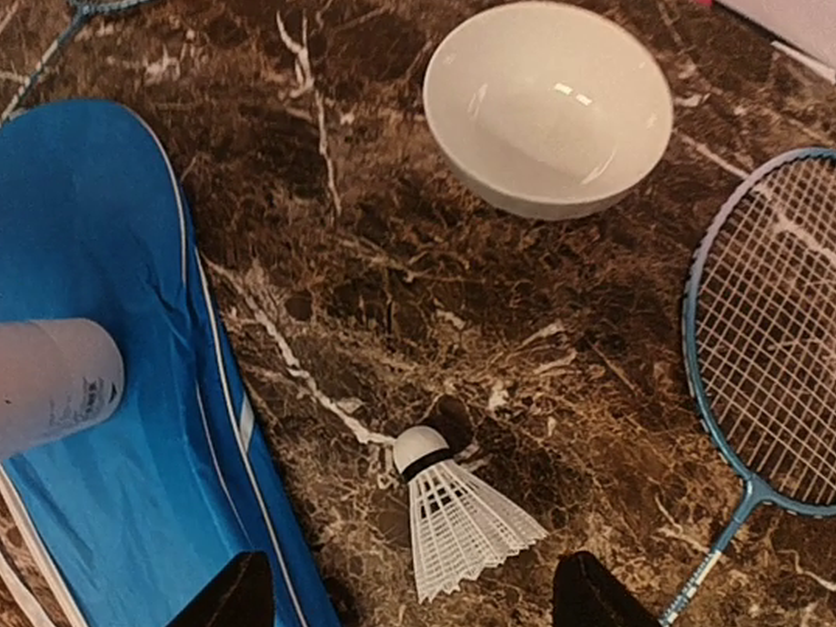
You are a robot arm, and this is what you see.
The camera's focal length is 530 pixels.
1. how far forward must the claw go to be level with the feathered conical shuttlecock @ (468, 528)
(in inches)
About 3.6 in
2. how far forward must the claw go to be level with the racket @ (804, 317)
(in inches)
About 6.6 in
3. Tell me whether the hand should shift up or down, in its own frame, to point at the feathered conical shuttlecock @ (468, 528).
Down
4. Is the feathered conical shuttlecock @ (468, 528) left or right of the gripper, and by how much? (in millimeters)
Right: 24 mm
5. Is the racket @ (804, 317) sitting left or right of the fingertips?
Right
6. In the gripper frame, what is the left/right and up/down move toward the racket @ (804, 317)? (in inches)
Right: 9.0 in, then down: 1.0 in
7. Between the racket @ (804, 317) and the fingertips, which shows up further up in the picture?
The racket @ (804, 317)
